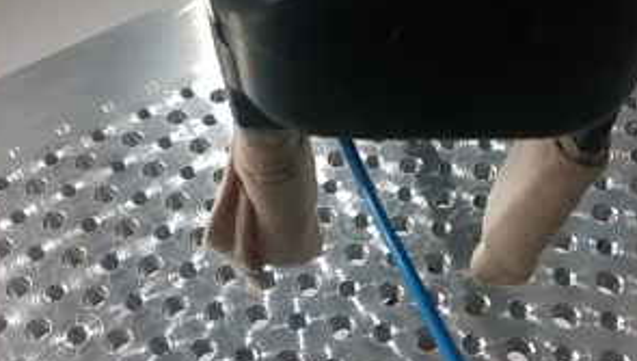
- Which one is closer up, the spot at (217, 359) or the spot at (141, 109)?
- The spot at (217, 359).
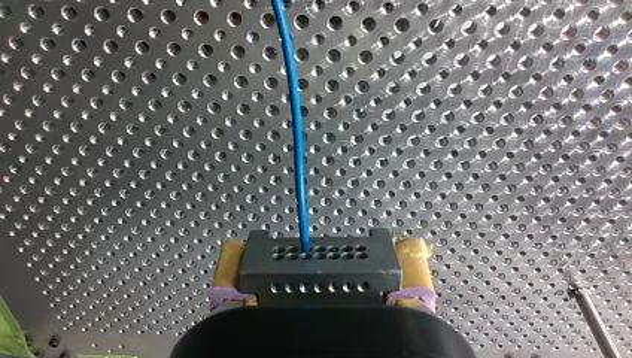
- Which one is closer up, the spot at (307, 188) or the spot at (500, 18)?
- The spot at (500, 18).
